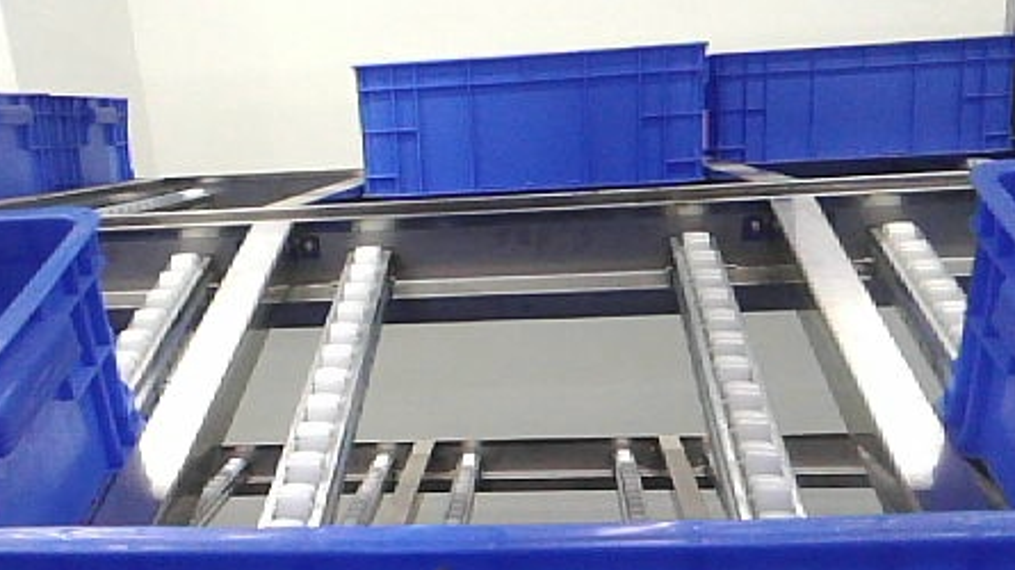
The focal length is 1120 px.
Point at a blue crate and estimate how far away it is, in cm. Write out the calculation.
Position in the image: (929, 99)
Opposite edges: (861, 46), (867, 157)
Apparent size = sqrt((867 - 861)^2 + (157 - 46)^2) = 111 px
Actual size ≈ 16.7 cm
Distance from the camera = focal length * actual size / apparent size = 1120 * 16.7 / 111 = 168.5 cm
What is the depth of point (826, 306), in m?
0.850
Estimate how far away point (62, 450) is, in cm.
66.1
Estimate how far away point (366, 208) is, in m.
1.104
